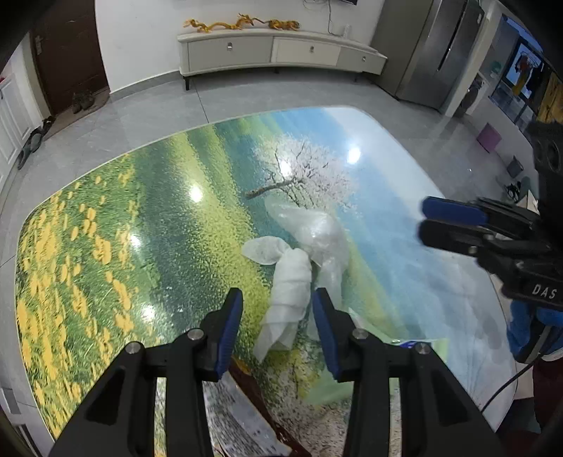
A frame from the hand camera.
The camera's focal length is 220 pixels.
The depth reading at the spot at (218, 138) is 0.225 m.
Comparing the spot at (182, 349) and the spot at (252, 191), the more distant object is the spot at (252, 191).
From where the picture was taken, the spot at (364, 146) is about 0.253 m away.
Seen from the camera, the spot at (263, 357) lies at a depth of 0.128 m.
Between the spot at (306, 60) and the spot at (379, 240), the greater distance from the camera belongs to the spot at (306, 60).
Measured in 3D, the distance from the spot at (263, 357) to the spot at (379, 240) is 0.144 m.
